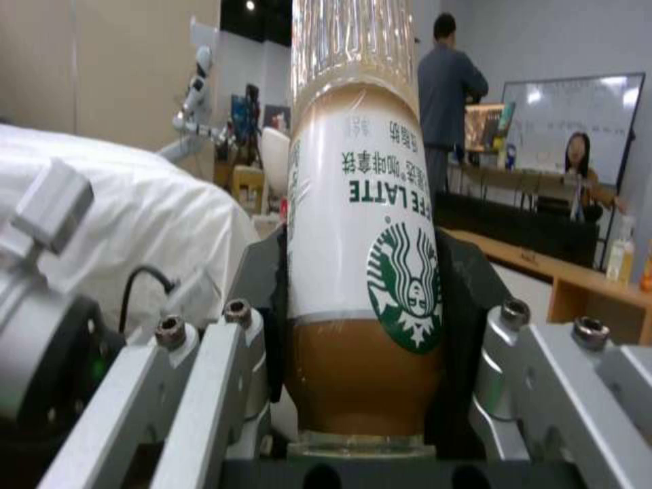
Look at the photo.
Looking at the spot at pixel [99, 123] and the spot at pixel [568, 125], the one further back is the spot at pixel [568, 125].
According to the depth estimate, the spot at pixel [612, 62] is 3.59 m from the camera.
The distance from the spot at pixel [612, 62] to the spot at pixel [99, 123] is 5.13 m.
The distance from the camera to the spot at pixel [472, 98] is 2.68 m.
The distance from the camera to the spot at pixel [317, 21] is 0.13 m.
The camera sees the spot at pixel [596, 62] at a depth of 3.69 m.
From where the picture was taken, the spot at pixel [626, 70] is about 3.49 m away.
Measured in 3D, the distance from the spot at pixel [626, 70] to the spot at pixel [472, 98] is 2.19 m.
